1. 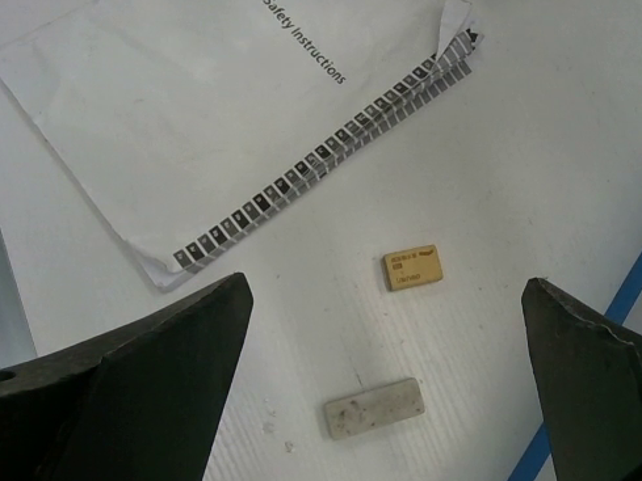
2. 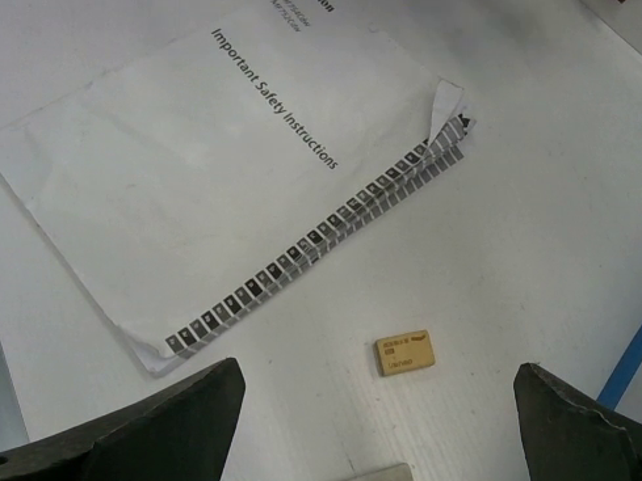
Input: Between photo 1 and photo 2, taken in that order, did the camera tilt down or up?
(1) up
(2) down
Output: 1
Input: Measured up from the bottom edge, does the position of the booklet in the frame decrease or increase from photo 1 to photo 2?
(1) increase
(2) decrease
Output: 2
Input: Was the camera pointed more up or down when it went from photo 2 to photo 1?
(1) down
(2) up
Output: 1
